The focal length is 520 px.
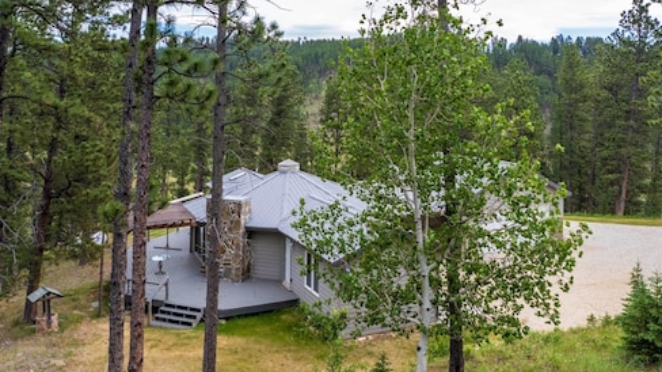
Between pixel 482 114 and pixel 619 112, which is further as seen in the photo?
pixel 619 112

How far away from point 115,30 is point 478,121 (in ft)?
18.4

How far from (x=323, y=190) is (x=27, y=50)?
34.8ft

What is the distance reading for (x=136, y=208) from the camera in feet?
21.4

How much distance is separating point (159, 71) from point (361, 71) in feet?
8.71

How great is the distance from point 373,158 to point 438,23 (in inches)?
68.4

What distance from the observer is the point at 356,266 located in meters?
6.31

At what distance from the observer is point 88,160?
1376cm

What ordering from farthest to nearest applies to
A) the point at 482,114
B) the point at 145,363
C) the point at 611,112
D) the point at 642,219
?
the point at 611,112 → the point at 642,219 → the point at 145,363 → the point at 482,114

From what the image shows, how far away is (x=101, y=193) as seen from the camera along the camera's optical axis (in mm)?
13583

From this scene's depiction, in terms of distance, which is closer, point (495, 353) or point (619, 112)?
point (495, 353)

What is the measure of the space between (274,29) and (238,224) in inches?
340

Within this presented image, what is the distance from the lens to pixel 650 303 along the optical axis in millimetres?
7170

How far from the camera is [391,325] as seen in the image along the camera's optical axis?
6155 millimetres

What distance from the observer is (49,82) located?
13.3 meters

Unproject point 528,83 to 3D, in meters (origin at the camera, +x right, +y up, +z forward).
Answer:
(14.15, 7.34, 36.99)

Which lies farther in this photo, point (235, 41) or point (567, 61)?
point (567, 61)

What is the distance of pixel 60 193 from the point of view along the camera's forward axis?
14466 mm

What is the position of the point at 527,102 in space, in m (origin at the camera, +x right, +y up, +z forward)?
(11.57, 4.93, 30.48)

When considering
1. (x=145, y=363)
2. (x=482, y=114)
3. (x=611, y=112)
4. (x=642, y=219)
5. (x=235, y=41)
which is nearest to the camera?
(x=482, y=114)

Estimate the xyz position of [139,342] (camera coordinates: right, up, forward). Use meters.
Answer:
(-2.52, -2.06, 6.89)

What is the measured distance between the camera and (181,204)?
60.4 ft

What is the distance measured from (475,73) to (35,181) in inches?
497
